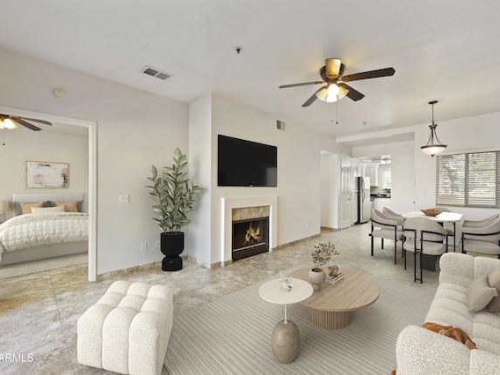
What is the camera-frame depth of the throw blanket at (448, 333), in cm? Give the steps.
Opposite edges: (423, 324), (476, 347)
True size across the view ≈ 33.9 cm
Apparent size = √((476 − 423)² + (347 − 324)²) = 58 px
Focal length ≈ 240 px
Distance from the camera = focal length × true size ÷ apparent size = 240 × 33.9 ÷ 58 = 140.3 cm
